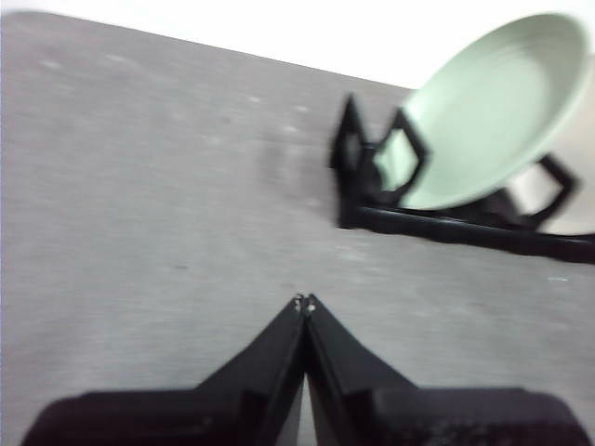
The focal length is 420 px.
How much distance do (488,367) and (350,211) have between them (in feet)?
0.503

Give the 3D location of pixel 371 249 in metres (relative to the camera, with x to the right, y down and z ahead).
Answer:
(0.055, 0.021, 0.346)

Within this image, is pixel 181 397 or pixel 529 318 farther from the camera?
pixel 529 318

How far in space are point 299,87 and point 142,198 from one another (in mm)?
356

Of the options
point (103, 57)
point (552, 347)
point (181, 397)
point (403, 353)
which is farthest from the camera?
point (103, 57)

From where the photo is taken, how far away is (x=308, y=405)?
0.743 ft

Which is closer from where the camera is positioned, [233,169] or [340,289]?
[340,289]

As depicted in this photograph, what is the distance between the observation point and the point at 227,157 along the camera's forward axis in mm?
408

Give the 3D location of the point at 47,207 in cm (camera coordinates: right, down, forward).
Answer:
(-17.9, -1.1, 29.6)

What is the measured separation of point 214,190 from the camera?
0.360 m

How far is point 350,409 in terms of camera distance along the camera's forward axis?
6.8 centimetres

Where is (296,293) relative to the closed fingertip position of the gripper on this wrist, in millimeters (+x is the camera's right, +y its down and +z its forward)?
(-6, 20, 154)

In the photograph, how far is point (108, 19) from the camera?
25.39 inches

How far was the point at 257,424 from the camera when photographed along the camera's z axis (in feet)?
0.217

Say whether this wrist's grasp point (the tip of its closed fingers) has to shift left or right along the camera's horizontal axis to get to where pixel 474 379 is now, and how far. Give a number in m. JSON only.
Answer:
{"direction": "right", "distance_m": 0.105}

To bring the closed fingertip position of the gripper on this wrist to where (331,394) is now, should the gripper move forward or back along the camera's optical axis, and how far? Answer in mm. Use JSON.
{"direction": "back", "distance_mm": 49}

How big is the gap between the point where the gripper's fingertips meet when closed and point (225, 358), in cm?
12.1

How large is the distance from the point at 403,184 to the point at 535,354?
160mm

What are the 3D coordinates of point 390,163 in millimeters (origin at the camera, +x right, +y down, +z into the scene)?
(87, -62, 430)

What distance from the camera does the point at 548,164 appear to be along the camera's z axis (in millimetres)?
393

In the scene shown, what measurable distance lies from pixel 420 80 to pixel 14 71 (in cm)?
59.8

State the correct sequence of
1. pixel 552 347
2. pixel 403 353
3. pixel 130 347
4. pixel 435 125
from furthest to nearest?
1. pixel 435 125
2. pixel 552 347
3. pixel 403 353
4. pixel 130 347

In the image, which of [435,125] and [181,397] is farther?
[435,125]

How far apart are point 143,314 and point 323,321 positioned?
0.170 metres

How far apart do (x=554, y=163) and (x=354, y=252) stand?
209mm

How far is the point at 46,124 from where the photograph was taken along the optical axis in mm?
380

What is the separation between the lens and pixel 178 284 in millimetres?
269
